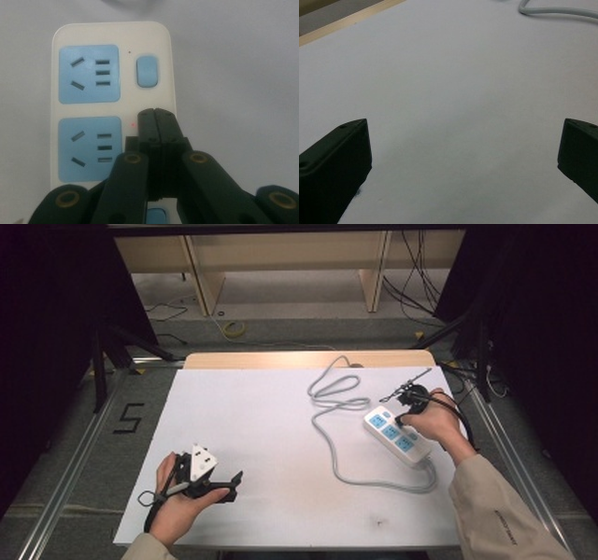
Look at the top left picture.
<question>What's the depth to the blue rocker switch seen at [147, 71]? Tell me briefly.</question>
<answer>Estimated at 115 mm.</answer>
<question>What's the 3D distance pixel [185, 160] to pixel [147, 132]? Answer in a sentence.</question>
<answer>It's about 19 mm.</answer>
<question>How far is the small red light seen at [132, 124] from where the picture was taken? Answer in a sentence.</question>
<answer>It's about 111 mm away.</answer>
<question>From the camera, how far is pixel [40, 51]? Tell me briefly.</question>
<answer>Looks like 142 mm.</answer>
